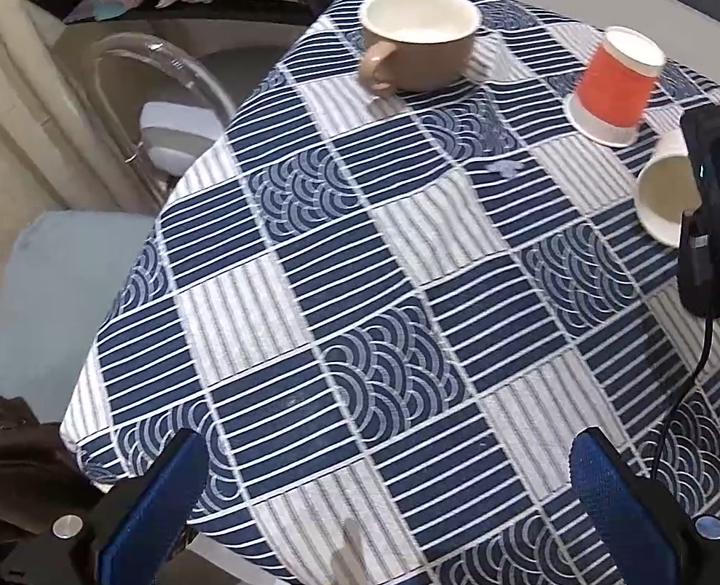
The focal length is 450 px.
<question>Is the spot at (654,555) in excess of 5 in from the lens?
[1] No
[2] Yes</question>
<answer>1</answer>
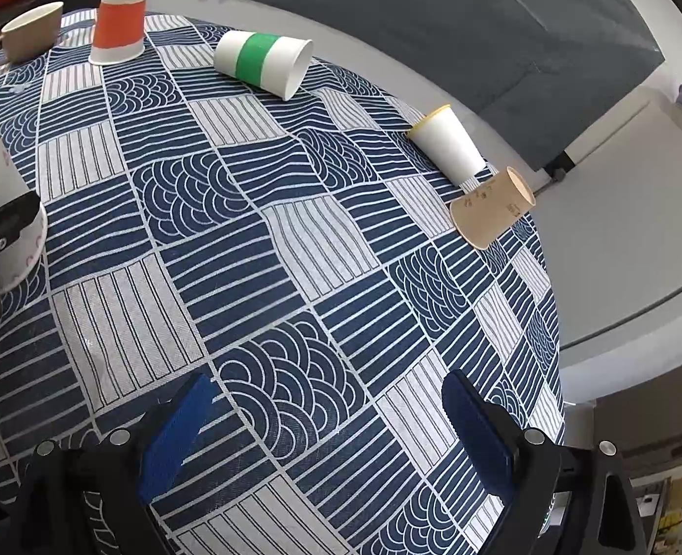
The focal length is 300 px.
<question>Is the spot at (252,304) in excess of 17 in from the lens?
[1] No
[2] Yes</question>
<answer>1</answer>
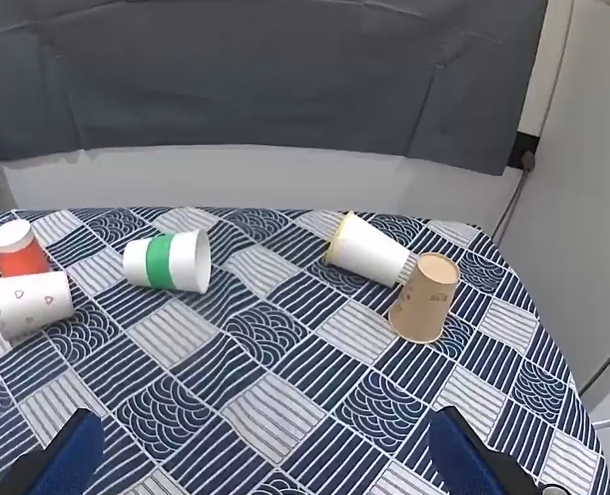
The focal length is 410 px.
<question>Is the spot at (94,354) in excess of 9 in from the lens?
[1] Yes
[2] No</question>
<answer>1</answer>
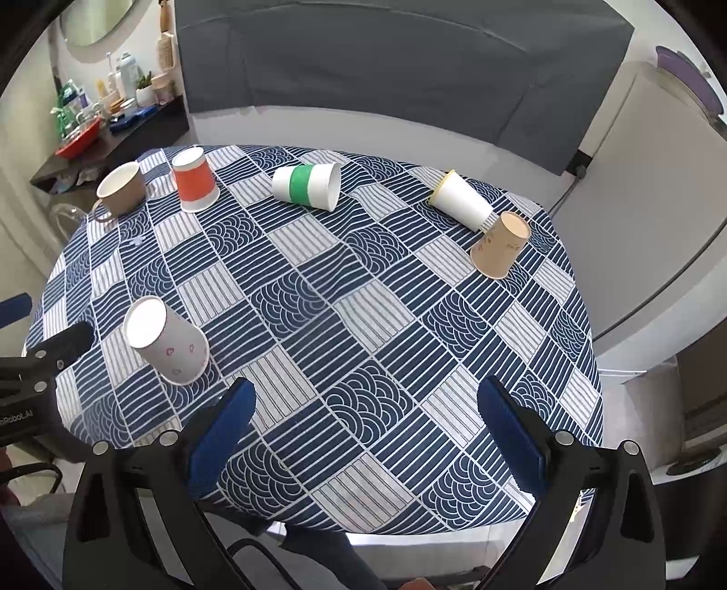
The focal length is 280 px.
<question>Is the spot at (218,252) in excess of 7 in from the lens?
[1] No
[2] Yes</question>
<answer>2</answer>
